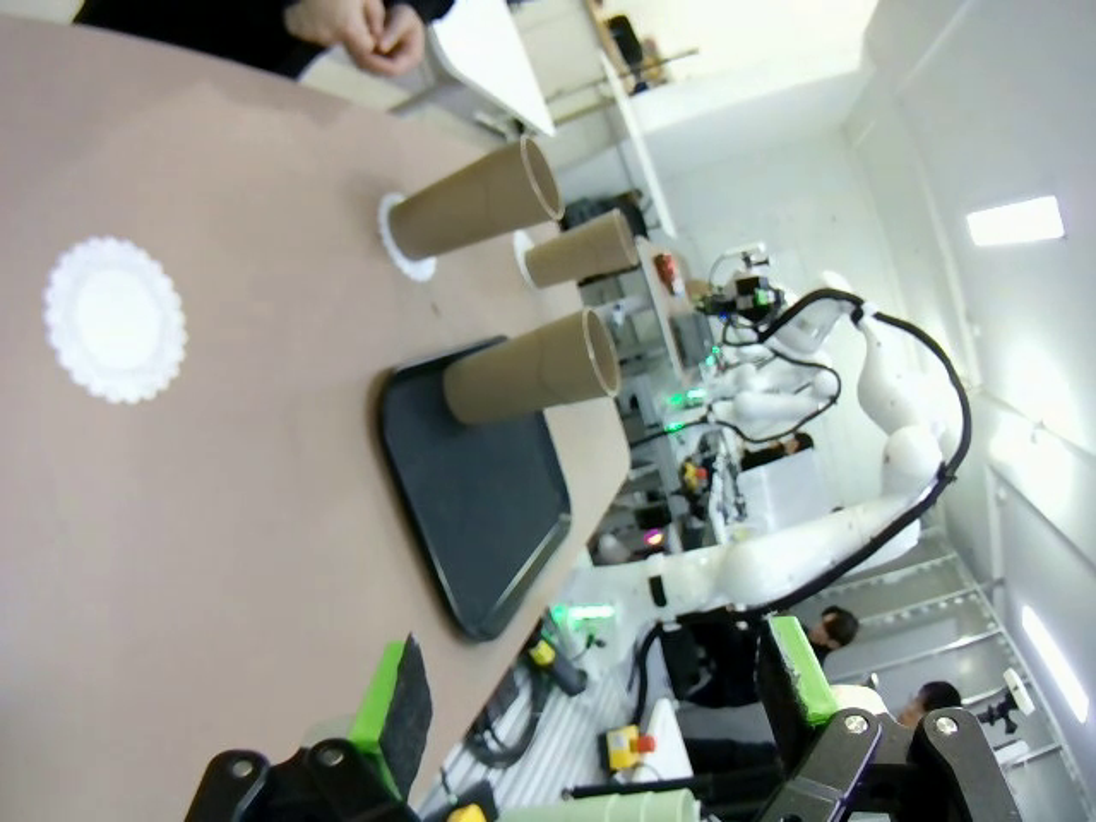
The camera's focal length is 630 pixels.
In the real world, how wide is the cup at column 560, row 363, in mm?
Close to 73 millimetres.
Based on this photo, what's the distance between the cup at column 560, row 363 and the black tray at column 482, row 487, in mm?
Around 163 millimetres, point to point.
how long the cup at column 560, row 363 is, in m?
That's around 0.171 metres.
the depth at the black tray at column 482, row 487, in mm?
It's 635 millimetres away.
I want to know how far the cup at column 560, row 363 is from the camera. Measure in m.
It's about 0.556 metres away.
